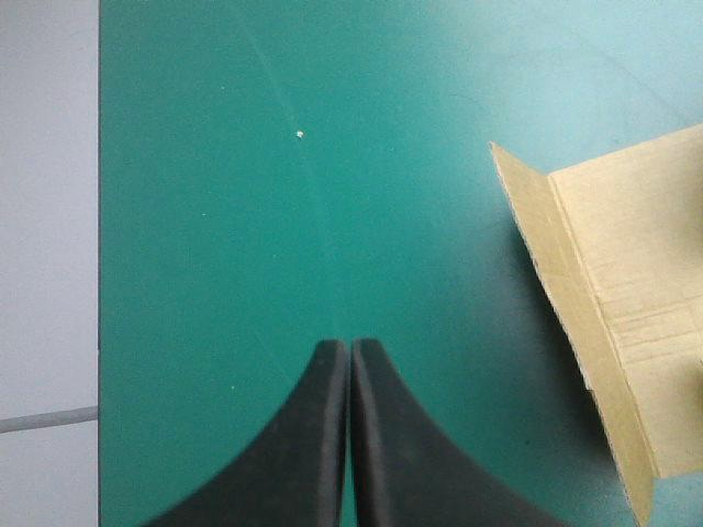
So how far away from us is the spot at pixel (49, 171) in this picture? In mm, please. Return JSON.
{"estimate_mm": 495}
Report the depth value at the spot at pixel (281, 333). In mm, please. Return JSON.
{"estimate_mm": 382}
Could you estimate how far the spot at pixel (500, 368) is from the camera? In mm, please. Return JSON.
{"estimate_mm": 329}
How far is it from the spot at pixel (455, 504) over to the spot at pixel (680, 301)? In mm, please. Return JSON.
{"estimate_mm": 296}
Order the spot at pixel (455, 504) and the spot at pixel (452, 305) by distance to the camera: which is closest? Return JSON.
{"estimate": "spot at pixel (455, 504)"}
